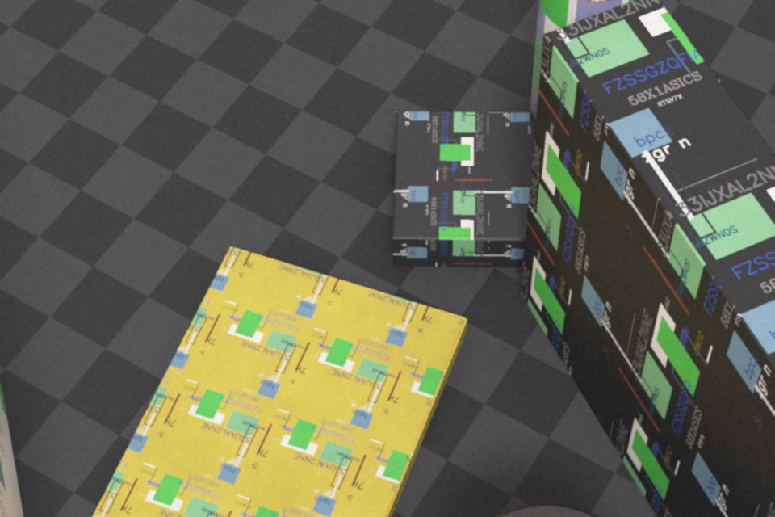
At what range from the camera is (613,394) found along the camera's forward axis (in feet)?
2.588

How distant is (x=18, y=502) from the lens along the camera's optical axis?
0.794 metres

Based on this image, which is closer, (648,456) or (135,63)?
(648,456)

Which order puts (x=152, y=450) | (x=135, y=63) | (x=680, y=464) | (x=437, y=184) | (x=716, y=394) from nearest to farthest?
(x=716, y=394)
(x=680, y=464)
(x=152, y=450)
(x=437, y=184)
(x=135, y=63)

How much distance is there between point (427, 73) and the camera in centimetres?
95.5

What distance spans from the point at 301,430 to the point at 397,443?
1.90 inches

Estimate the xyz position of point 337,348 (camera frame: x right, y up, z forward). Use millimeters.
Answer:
(-26, -46, 839)

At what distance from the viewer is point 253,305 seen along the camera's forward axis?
0.855 meters

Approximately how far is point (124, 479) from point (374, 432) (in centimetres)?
12.5

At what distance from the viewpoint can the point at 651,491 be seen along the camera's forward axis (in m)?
0.790

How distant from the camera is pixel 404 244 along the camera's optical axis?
86.2cm

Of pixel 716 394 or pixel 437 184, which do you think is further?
pixel 437 184

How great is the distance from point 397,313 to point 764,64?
10.90 inches

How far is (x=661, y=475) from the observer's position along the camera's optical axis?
0.767m

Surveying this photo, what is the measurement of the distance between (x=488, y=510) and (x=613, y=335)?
0.370ft

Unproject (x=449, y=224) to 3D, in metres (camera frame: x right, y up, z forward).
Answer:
(0.033, 0.018, 0.862)

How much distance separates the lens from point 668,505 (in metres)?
0.774
